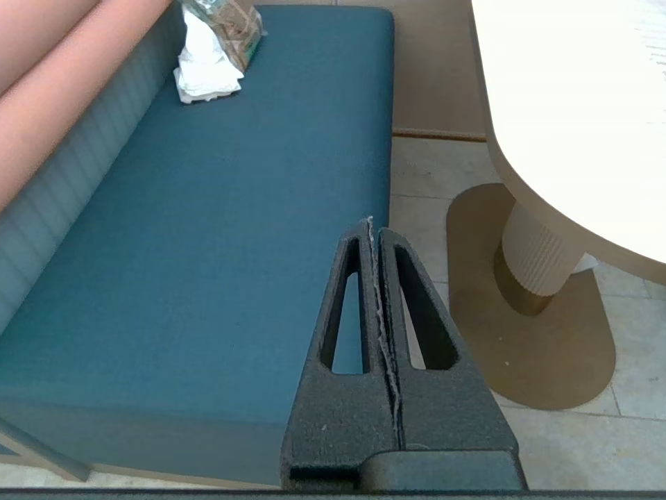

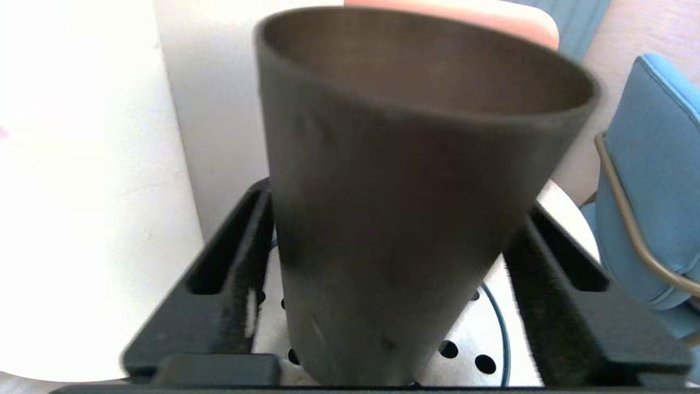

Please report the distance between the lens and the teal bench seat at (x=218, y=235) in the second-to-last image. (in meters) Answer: 0.737m
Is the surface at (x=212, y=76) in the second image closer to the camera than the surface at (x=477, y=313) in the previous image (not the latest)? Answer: yes
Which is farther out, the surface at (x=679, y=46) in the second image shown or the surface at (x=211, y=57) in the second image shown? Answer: the surface at (x=679, y=46) in the second image shown
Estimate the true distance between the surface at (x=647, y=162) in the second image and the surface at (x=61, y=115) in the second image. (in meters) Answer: 0.777m
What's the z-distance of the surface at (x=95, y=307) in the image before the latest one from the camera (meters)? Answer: 0.650m
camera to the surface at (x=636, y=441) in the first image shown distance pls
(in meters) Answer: 0.932m
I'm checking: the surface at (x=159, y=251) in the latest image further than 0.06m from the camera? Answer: yes
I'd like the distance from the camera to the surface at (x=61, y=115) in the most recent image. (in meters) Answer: 0.097m
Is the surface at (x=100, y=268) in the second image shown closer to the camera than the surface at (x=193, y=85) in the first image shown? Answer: yes
